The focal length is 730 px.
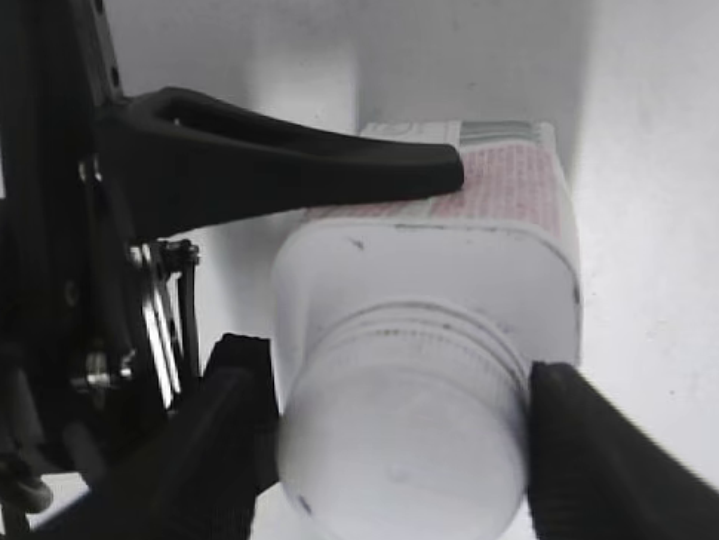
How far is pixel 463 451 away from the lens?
9.3 centimetres

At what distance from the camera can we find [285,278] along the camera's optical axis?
0.384 ft

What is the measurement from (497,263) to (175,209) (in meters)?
0.06

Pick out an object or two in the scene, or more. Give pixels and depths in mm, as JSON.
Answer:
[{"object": "cap", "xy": [403, 459], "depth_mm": 95}]

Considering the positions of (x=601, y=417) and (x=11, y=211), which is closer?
(x=601, y=417)

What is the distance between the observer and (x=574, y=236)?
126mm

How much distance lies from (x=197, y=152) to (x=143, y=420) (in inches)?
2.51

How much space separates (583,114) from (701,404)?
106mm

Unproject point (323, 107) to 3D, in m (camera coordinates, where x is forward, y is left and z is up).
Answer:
(0.221, 0.011, 0.049)

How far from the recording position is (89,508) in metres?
0.08

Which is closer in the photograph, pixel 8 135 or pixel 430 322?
pixel 430 322

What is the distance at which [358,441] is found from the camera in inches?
3.75

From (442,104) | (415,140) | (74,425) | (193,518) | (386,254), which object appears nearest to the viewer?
(193,518)

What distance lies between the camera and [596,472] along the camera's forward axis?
8.6cm

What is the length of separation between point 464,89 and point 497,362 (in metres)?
0.13

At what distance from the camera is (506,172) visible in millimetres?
143

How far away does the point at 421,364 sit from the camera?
0.09 m

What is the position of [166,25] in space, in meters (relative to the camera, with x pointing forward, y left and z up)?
(0.222, 0.057, 0.073)
